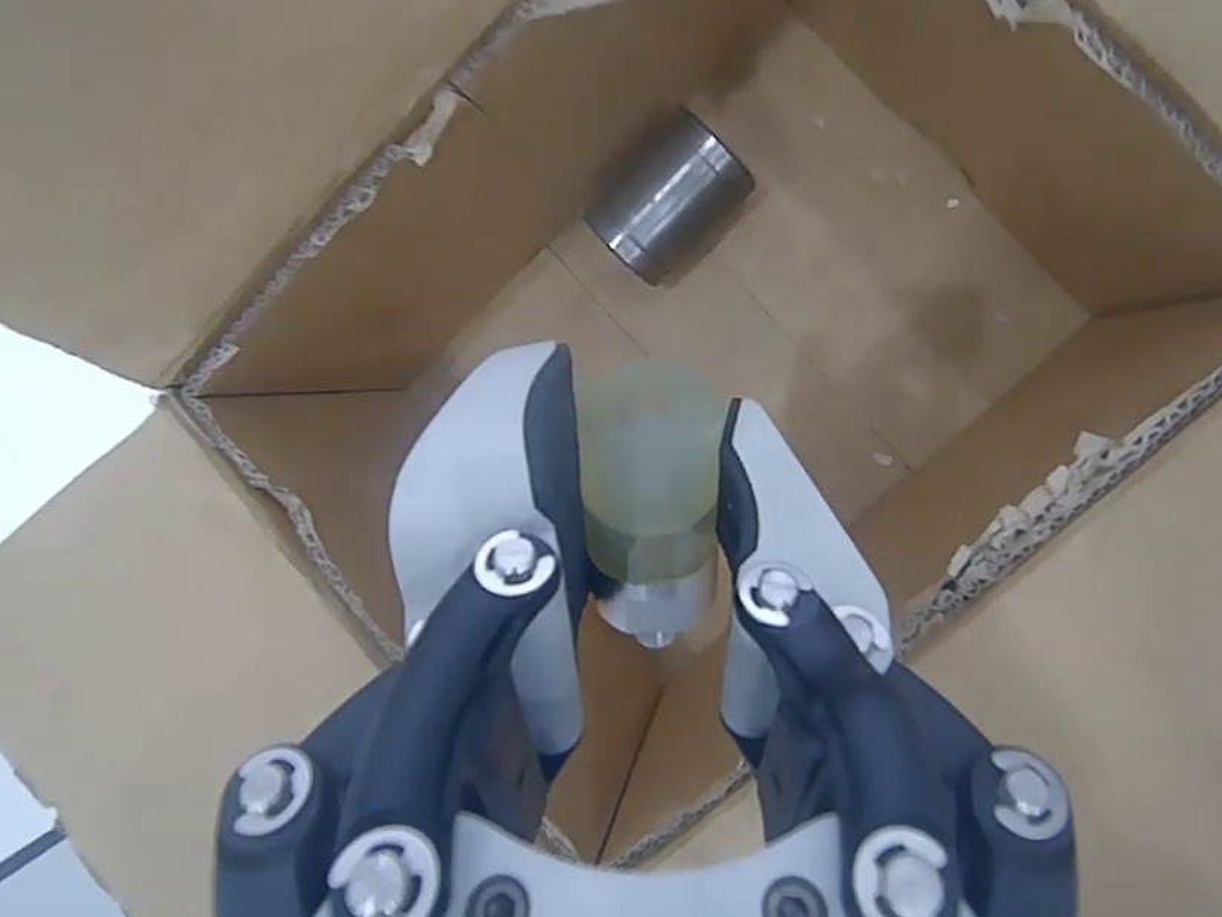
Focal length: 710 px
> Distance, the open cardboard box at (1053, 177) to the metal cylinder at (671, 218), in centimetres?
Approximately 16cm.
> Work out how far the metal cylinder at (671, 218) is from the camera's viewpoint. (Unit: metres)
Approximately 0.32m.
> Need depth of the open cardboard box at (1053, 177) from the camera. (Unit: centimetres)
Approximately 27cm.
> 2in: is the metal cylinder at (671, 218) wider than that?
Yes.
